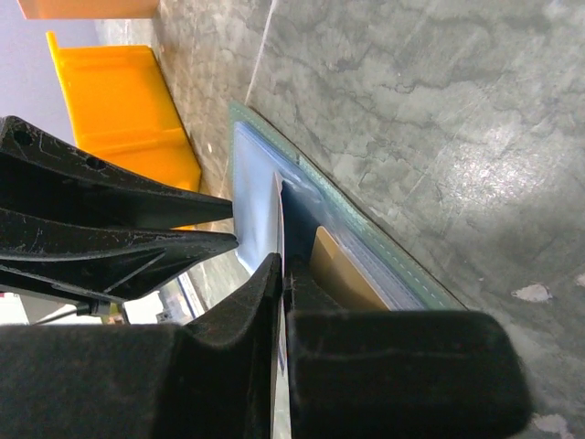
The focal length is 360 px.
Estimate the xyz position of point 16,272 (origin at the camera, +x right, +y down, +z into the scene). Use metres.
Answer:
(-0.132, 0.026, 0.166)

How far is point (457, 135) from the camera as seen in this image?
3.28 inches

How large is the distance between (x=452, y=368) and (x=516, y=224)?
5.8 centimetres

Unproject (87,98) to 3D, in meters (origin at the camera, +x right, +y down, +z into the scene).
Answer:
(-0.161, -0.090, 0.270)

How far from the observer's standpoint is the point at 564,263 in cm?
7.0

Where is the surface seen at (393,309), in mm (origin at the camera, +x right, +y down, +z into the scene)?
(28, 28, 107)

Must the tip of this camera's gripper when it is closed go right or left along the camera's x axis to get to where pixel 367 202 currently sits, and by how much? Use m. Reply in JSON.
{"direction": "right", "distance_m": 0.025}

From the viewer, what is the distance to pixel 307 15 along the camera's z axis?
0.393 ft

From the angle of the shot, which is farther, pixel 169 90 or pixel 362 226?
pixel 169 90

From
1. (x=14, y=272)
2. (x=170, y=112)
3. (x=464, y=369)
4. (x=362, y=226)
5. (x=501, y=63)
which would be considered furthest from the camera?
(x=170, y=112)

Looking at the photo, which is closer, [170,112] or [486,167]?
[486,167]

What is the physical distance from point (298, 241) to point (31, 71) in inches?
32.23

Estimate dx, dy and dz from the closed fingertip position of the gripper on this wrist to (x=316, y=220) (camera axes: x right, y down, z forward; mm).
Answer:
(10, -15, -11)

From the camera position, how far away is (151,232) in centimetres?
18.9

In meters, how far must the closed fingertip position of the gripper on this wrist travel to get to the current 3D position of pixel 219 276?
0.186

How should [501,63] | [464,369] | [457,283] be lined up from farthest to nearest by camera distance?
[457,283] → [501,63] → [464,369]

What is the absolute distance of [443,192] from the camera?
0.091 meters

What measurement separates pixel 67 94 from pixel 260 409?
287mm

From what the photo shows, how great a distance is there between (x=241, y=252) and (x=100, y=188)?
84 millimetres

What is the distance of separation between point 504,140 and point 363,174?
47 millimetres

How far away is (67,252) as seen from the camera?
167 millimetres

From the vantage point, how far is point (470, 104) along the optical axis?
7.9 centimetres

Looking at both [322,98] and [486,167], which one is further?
[322,98]

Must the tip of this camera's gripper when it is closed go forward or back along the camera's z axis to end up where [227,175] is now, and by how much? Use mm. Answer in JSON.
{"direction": "forward", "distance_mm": 82}

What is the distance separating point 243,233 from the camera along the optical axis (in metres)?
0.205

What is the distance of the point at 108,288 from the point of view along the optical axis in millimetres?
203

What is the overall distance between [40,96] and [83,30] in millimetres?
165
